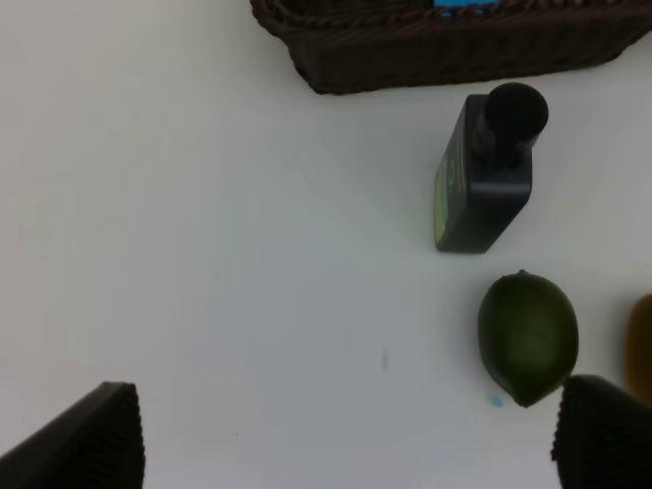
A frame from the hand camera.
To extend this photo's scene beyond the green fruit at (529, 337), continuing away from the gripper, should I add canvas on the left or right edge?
right
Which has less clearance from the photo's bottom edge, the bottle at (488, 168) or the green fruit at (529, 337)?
the green fruit
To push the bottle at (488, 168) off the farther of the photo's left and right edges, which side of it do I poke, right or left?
right
